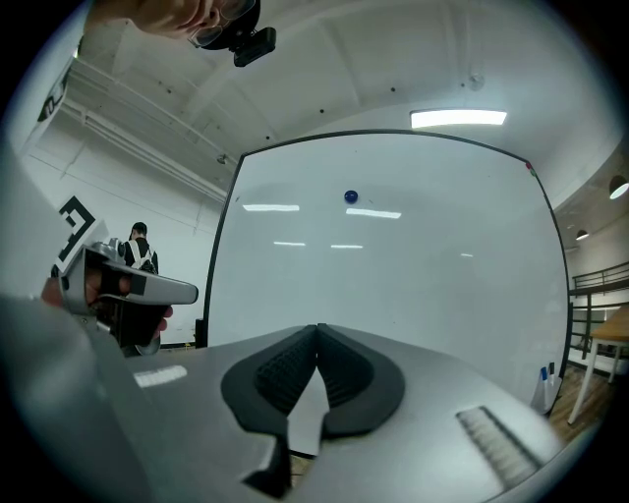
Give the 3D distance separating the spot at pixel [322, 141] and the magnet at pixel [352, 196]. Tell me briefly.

Just about 22.4 centimetres.

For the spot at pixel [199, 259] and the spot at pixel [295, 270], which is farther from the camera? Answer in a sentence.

That's the spot at pixel [199, 259].

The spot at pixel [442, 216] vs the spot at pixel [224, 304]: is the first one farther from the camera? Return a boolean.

false

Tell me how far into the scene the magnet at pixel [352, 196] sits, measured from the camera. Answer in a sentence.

Its depth is about 30.9 centimetres.

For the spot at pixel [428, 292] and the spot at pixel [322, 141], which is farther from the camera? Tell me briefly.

The spot at pixel [322, 141].

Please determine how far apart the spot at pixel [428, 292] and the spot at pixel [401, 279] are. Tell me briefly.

6.0 centimetres

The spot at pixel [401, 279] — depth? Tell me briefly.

25.0 centimetres from the camera.

